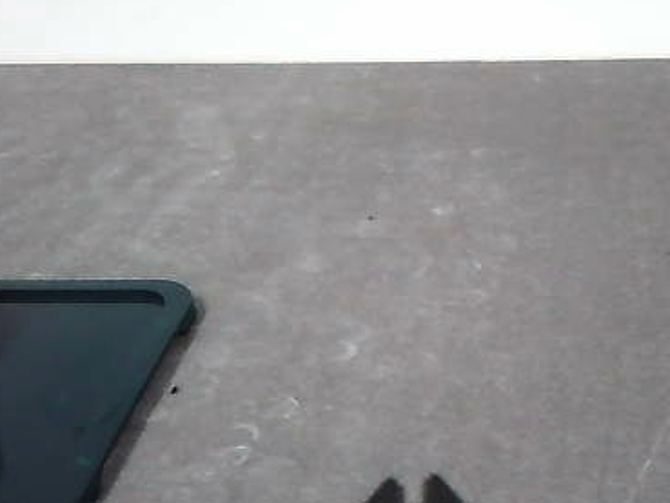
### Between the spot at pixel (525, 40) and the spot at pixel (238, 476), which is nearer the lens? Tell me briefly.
That would be the spot at pixel (238, 476).

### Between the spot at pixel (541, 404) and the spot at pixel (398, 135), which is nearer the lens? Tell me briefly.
That would be the spot at pixel (541, 404).

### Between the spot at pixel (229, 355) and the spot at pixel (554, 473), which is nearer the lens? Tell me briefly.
That would be the spot at pixel (554, 473).

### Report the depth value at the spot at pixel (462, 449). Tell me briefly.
About 288 mm.

